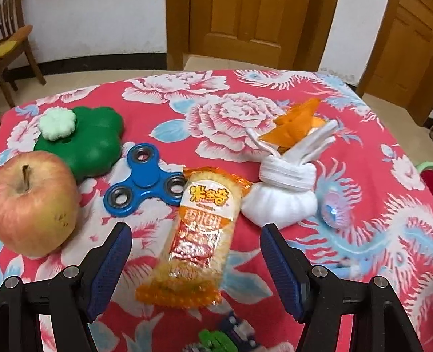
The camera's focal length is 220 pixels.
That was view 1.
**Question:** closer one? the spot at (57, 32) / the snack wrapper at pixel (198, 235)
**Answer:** the snack wrapper at pixel (198, 235)

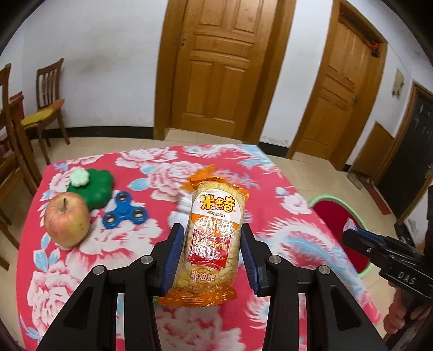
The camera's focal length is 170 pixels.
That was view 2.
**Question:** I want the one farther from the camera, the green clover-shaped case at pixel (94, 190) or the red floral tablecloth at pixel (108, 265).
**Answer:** the green clover-shaped case

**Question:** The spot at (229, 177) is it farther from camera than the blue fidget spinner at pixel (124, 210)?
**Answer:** yes

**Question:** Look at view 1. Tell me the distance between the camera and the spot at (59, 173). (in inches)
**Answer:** 4.6 inches

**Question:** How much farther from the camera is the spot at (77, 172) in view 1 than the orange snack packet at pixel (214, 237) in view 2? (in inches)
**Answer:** 2.2 inches

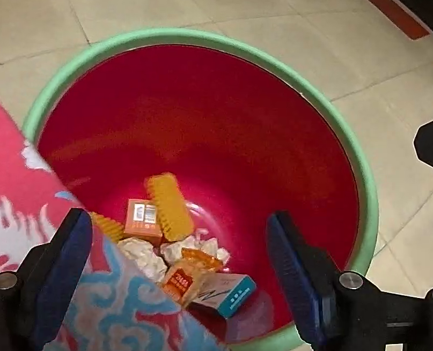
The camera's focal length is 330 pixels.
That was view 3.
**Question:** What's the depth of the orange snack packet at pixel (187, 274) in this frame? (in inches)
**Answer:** 14.2 inches

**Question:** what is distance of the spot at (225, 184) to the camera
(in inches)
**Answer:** 16.4 inches

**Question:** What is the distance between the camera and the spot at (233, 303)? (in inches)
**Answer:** 12.7 inches

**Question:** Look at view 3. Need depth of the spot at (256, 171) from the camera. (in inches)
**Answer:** 14.1 inches

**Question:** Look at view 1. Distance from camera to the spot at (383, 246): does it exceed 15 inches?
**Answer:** no

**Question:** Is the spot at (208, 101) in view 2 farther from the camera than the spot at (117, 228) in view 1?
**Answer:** yes

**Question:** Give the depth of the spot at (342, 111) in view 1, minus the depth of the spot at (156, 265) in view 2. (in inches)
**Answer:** 8.1 inches

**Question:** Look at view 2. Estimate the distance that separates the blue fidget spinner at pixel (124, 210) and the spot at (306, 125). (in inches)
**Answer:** 66.9 inches

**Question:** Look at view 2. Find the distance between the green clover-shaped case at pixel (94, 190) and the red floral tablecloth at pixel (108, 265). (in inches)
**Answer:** 4.8 inches

